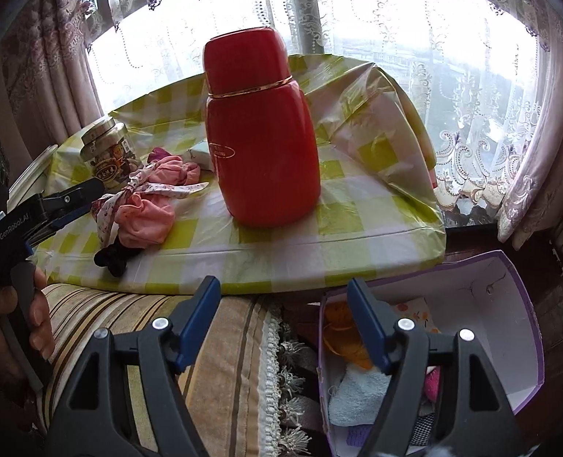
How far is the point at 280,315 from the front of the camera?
25.0 cm

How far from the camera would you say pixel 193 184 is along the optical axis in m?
0.355

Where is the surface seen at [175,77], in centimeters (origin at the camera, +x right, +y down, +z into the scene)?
(-36.4, -50.7, 57.3)

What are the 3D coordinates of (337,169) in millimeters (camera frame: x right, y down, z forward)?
(92, -97, 352)

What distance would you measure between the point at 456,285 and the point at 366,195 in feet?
0.738

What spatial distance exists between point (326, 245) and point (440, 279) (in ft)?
0.615

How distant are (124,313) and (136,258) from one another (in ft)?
0.364

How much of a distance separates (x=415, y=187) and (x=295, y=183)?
6.96 inches

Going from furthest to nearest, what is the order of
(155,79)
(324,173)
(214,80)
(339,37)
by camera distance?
(155,79), (339,37), (324,173), (214,80)

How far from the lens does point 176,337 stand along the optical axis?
7.2 cm

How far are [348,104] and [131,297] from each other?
45.7cm

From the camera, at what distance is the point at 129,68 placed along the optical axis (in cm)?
49.4

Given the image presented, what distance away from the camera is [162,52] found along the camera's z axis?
19.57 inches

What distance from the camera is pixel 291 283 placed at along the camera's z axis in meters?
0.233

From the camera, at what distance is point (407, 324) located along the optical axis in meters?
0.070

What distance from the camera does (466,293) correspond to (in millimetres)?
292

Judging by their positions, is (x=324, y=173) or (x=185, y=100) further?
(x=185, y=100)

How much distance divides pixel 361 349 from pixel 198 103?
71.6 cm

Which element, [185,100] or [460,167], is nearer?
[185,100]

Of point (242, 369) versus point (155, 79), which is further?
point (155, 79)

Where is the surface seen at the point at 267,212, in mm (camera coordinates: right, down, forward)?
(-17, -19, 262)

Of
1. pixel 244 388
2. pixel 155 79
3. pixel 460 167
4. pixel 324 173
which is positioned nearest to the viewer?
pixel 244 388

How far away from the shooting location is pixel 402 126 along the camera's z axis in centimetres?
27.7
